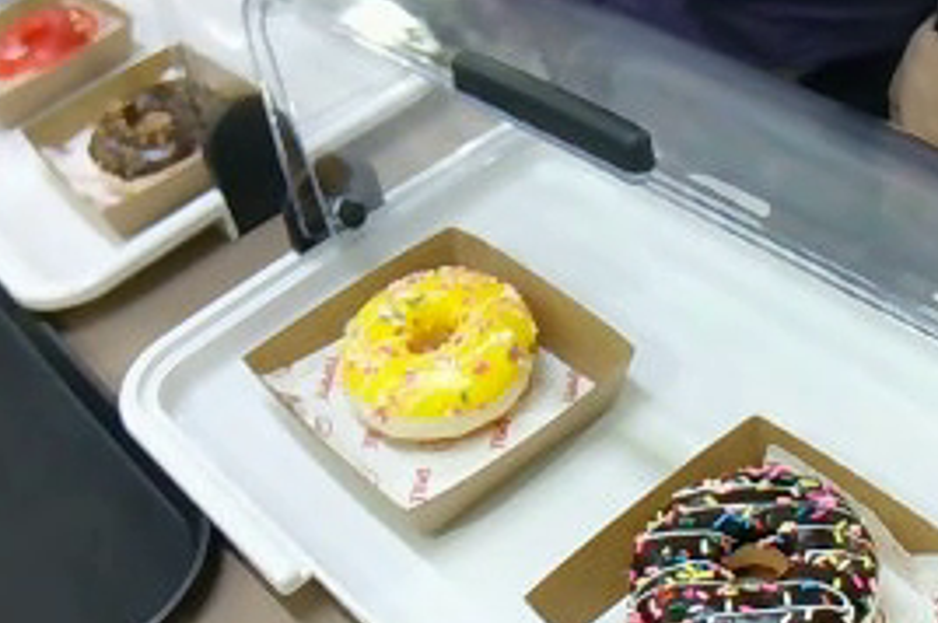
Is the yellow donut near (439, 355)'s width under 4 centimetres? no
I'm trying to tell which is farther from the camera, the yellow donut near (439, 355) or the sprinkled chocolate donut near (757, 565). the yellow donut
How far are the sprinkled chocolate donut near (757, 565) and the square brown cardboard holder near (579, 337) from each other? 16.5 centimetres
